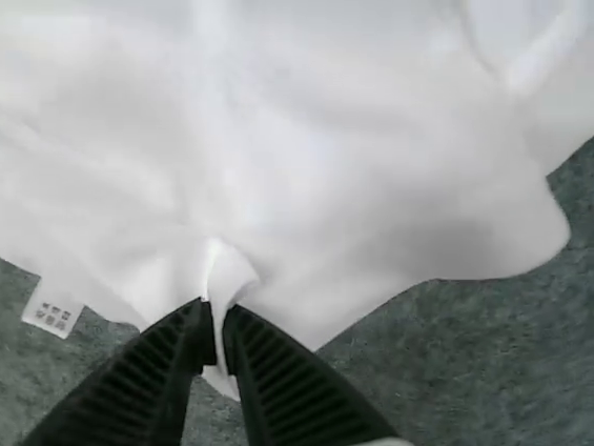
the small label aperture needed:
0.020 m
